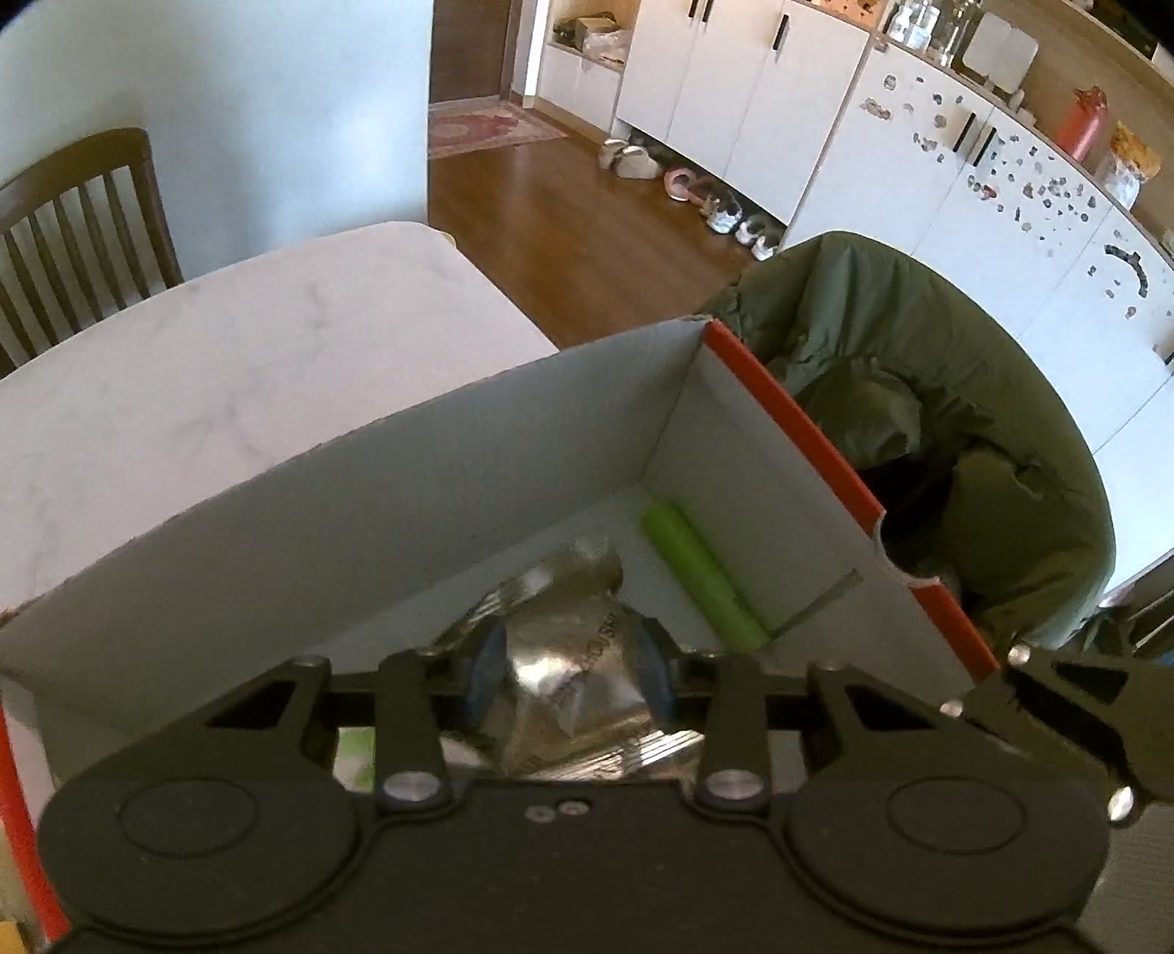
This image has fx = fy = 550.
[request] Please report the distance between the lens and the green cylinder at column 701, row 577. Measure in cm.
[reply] About 23.7 centimetres.
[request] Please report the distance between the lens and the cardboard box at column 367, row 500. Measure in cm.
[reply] About 15.9 centimetres.
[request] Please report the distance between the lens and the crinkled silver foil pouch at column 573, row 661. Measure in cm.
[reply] About 19.2 centimetres.
